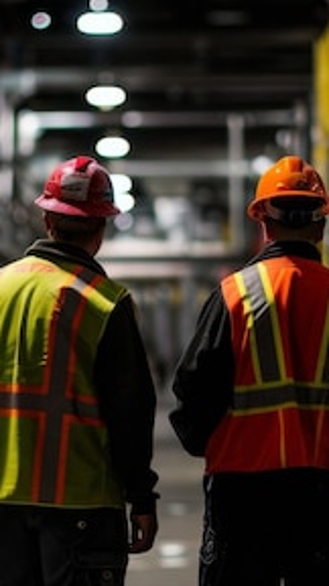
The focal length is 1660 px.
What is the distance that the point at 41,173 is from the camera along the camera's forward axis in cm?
3227

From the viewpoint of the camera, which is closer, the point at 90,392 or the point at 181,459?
the point at 90,392

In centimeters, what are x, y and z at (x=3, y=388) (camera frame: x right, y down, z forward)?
(-48, 28, 489)

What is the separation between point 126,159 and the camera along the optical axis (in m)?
34.0

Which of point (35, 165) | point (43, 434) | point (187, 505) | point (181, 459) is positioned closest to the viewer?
point (43, 434)

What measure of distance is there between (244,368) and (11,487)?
763 millimetres

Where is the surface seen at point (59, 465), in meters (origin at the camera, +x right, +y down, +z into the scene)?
(-0.30, 0.50, 4.77)

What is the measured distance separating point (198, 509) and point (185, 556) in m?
3.69

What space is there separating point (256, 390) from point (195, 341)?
0.76 ft

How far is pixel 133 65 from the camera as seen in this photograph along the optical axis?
91.2 ft

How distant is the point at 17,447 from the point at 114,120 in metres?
26.3

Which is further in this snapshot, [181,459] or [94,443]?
[181,459]

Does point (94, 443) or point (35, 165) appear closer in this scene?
point (94, 443)

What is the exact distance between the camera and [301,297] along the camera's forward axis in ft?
16.2

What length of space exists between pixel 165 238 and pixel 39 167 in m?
3.53

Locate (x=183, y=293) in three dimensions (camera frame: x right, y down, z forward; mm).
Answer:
(394, 0, 33938)

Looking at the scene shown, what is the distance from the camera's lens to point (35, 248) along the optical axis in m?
5.08

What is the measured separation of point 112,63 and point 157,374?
10.4 meters

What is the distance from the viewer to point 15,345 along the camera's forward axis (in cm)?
490

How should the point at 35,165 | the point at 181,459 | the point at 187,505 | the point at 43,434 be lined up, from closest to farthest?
the point at 43,434 → the point at 187,505 → the point at 181,459 → the point at 35,165

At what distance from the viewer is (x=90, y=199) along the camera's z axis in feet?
16.6

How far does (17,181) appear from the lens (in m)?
27.2

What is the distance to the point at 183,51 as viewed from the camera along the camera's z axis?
89.2ft
